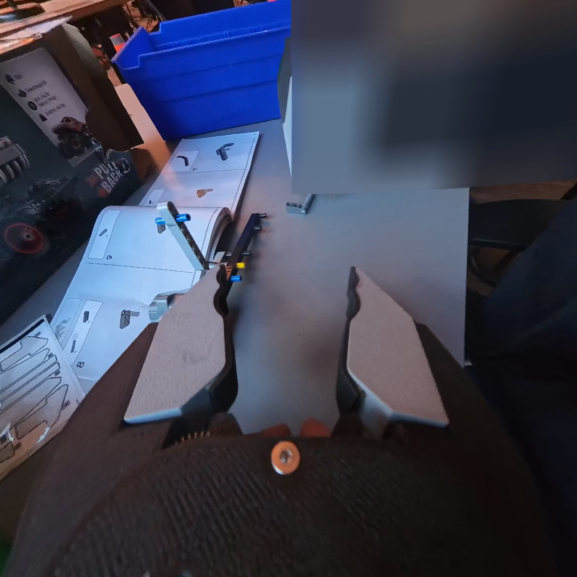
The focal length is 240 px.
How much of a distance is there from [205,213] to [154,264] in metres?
0.066

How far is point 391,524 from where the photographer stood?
41 mm

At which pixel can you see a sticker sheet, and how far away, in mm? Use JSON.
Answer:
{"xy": [28, 377], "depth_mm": 187}

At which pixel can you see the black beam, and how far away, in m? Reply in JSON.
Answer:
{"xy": [245, 243], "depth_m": 0.222}

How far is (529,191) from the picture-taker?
1271mm

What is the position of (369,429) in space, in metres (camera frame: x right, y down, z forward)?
(0.023, 0.040, 0.069)

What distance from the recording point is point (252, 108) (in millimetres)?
374

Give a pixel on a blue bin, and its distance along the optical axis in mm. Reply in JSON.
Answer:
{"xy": [206, 71], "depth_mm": 326}

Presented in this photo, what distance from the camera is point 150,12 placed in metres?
3.513

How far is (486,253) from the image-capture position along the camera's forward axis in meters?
1.141

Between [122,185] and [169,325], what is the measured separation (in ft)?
0.991

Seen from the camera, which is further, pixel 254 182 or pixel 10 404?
pixel 254 182

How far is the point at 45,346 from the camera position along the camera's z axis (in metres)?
0.200

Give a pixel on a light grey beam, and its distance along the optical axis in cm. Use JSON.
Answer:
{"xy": [184, 237], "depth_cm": 16.5}

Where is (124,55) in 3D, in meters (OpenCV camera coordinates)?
(-0.228, -0.325, 0.337)

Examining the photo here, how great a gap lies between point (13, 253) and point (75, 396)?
14.9 cm

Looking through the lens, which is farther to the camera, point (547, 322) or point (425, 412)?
point (547, 322)

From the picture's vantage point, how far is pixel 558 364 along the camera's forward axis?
0.504ft

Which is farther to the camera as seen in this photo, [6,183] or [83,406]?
[6,183]

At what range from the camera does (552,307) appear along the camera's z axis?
0.151 meters

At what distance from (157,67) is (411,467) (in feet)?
1.508
